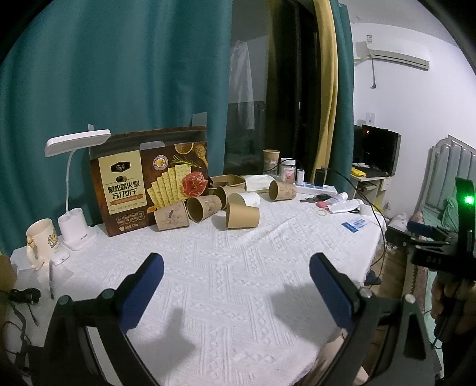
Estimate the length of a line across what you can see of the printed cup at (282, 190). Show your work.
Actual span ≈ 10.0 cm
Edge pixels: (269, 190), (296, 190)
Apparent span = 296 − 269 = 27 px
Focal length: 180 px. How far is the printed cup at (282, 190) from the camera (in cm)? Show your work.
Distance = focal length × actual span ÷ apparent span = 180 × 10.0 ÷ 27 = 66.7 cm
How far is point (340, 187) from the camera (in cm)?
110.9
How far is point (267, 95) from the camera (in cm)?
123.9
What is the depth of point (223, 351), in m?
0.19
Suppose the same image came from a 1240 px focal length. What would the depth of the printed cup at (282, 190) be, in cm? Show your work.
Distance = focal length × actual span ÷ apparent span = 1240 × 10.0 ÷ 27 = 459.3 cm
